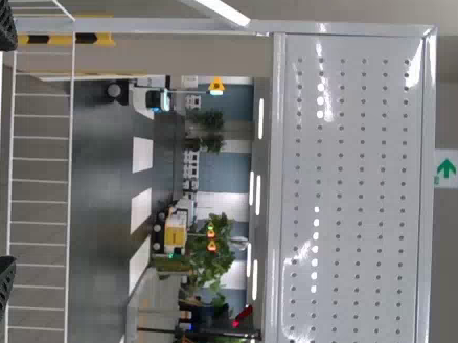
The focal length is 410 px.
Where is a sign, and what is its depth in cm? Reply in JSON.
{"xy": [450, 169], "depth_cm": 232.3}
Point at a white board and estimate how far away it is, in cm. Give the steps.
Pixel: (359, 219)
Opposite edges: (269, 218), (431, 224)
Apparent size = √((431 - 269)² + (224 - 218)²) = 162 px
True size ≈ 19.2 cm
Depth = focal length × true size / apparent size = 410 × 19.2 / 162 = 48.6 cm
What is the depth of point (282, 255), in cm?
49.0
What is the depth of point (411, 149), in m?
0.484
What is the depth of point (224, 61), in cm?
191.4
